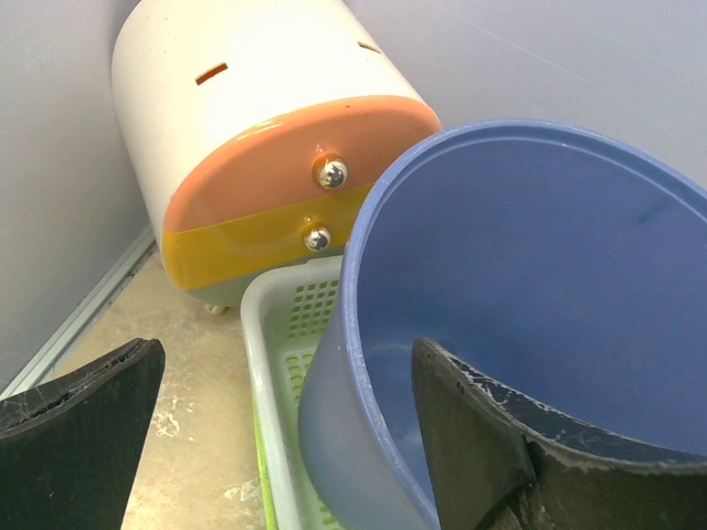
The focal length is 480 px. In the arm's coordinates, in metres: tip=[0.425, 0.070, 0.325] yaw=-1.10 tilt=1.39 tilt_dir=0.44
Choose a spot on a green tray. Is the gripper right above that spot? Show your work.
Green tray: at (281, 320)
Going straight down, the gripper lands at: (232, 479)
Gap right in the picture: about 0.028 m
Gap up in the picture: about 0.118 m
Picture right, in the arm's axes = (cos(yaw), sin(yaw)) = (cos(-1.10), sin(-1.10)) = (0.454, -0.891)
Picture up, in the arm's axes = (-sin(yaw), cos(yaw)) = (0.891, 0.454)
Move = gap right * picture right + gap up * picture up = 0.028 * (0.454, -0.891) + 0.118 * (0.891, 0.454) = (0.118, 0.029) m
Goal = tip + move = (0.425, 0.070) + (0.118, 0.029) = (0.543, 0.099) m
Distance to move = sqrt(0.118^2 + 0.029^2) = 0.122 m
Lined up (within 0.02 m)? 0.122 >= 0.02, so no
